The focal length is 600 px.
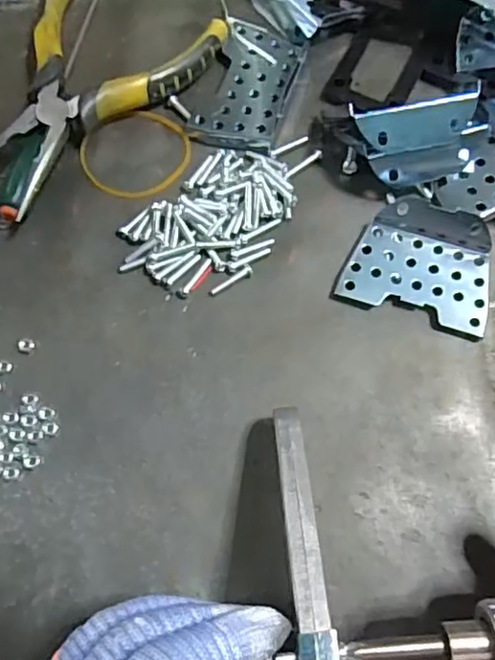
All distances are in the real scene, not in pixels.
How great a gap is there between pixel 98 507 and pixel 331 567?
0.106 m

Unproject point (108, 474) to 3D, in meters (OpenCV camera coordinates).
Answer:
(-0.063, 0.066, 0.269)

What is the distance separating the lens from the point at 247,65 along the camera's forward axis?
32.6cm

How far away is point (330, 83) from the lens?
1.084 feet

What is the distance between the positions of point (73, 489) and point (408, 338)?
17.0 cm

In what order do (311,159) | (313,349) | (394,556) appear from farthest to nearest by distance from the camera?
(311,159), (313,349), (394,556)

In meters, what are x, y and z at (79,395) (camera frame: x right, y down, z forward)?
(-0.079, 0.031, 0.281)

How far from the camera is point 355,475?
0.262 metres

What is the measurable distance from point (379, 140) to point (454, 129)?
0.037 metres

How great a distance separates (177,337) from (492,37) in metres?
0.226

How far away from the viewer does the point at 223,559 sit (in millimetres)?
257

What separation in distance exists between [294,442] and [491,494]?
97 millimetres

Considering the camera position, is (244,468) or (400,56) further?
(400,56)

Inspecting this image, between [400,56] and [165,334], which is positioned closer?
[165,334]

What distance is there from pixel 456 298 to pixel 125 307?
0.159 meters

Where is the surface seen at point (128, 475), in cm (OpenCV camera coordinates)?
(-5.4, 6.6, 26.8)

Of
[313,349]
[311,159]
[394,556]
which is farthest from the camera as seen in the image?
[311,159]

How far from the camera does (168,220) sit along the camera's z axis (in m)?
0.300

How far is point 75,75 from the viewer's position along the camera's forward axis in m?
0.334

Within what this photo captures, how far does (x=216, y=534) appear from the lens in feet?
0.853

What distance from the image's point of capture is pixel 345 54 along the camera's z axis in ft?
1.105

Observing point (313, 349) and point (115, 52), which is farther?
point (115, 52)

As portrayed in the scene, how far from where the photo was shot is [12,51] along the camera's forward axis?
34.4 cm
